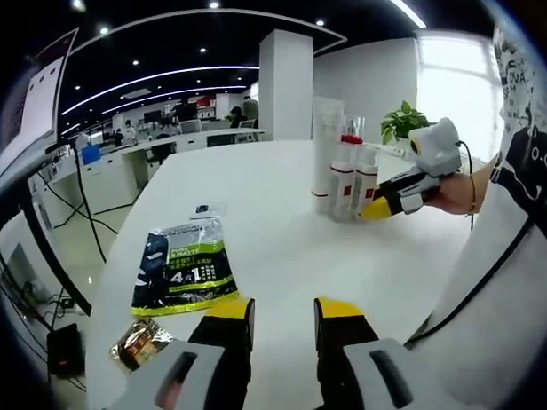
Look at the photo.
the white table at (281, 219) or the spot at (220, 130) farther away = spot at (220, 130)
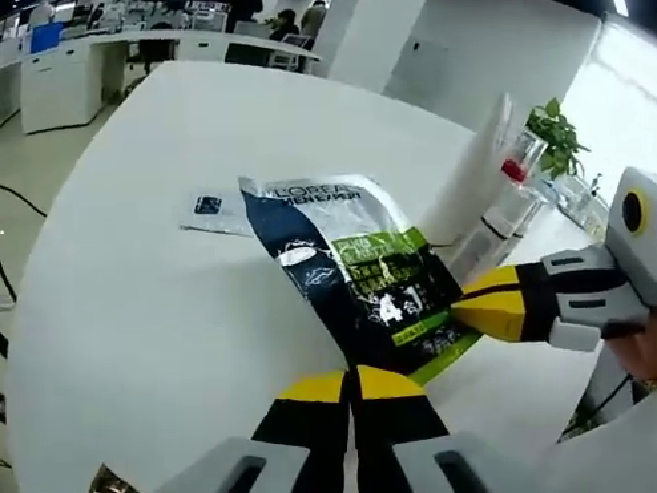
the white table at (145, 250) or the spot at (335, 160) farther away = spot at (335, 160)
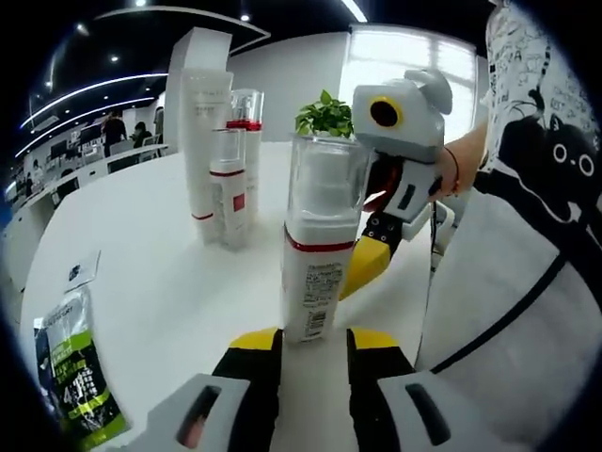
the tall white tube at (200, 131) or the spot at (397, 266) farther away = spot at (397, 266)
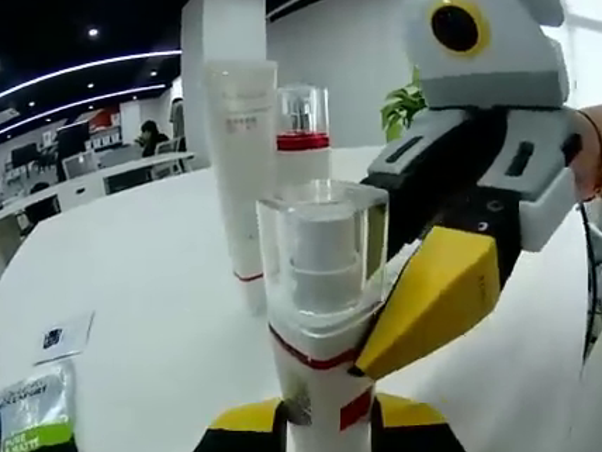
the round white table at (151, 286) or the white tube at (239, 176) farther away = round white table
